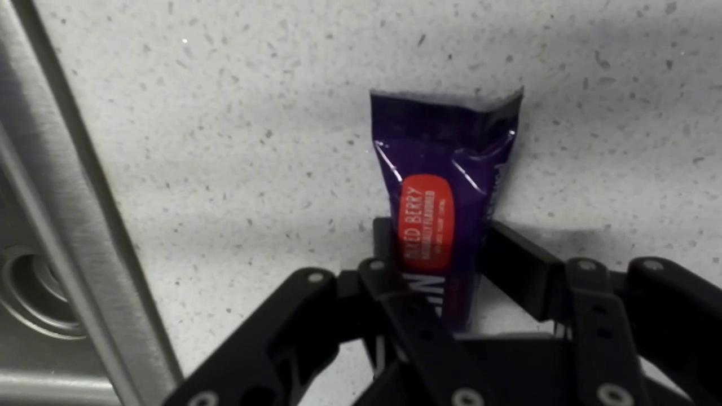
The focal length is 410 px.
Please report the distance between the lens and the bar seen at (426, 220). Report lengths in inches. Answer: 5.5
